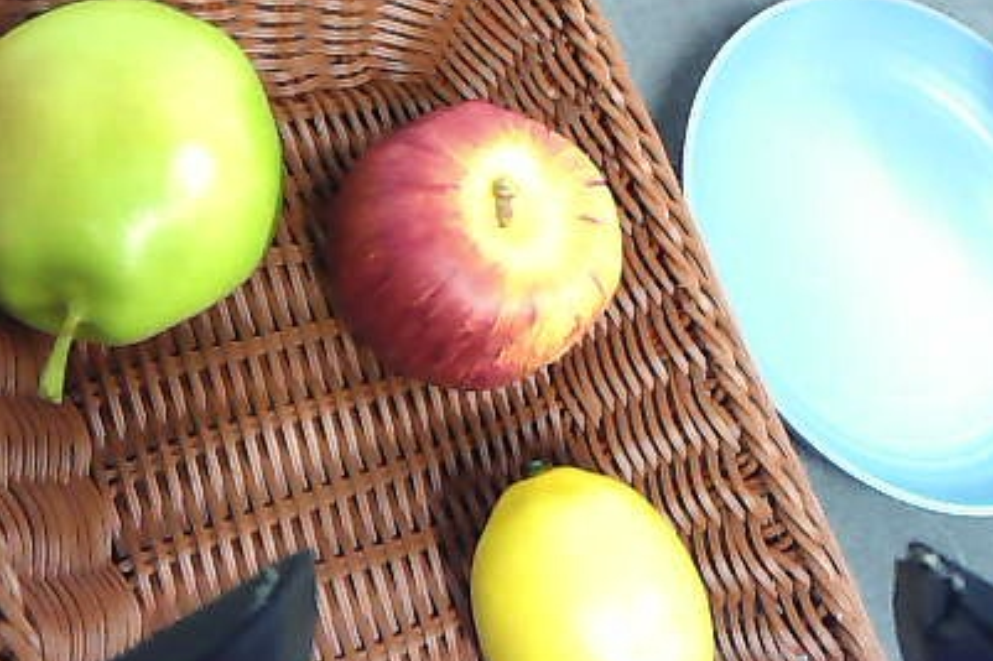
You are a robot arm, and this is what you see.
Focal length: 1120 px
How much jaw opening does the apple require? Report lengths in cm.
7.4

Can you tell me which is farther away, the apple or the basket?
basket

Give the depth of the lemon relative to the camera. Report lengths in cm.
26.7

